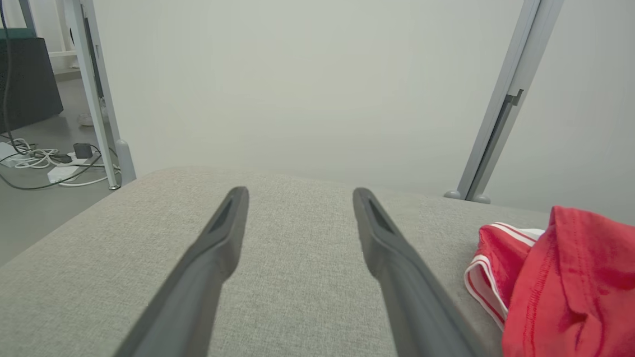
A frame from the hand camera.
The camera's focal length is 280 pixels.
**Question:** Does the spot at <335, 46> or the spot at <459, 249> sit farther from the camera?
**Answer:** The spot at <335, 46>.

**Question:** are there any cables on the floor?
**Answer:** yes, on the left side

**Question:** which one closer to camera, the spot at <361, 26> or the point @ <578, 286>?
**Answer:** The point @ <578, 286>.

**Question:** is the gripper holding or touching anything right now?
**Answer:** it doesn't look like it's holding anything, the fingers are open with nothing between them.

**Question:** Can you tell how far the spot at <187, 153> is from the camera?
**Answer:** 0.793m.

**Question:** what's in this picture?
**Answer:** a gripper's two grey fingers reach over a grey fabric-like surface with some red cloth on the right, white panels behind and a bit of floor with cables on the left.

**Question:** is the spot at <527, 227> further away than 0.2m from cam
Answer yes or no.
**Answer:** Yes.

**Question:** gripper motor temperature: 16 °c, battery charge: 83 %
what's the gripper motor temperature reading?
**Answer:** 16 °c

